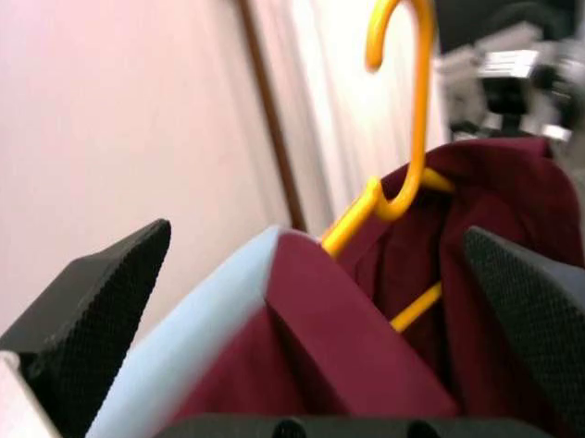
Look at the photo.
Depth to the surface at (146, 179), please. (in centimetres)
69.0 cm
Does the camera see the surface at (119, 141) at a greater distance than the surface at (18, 86)? (Y/N)
Y
Could you check which is nearer to the camera, the surface at (79, 250) or the surface at (192, 114)?
the surface at (79, 250)
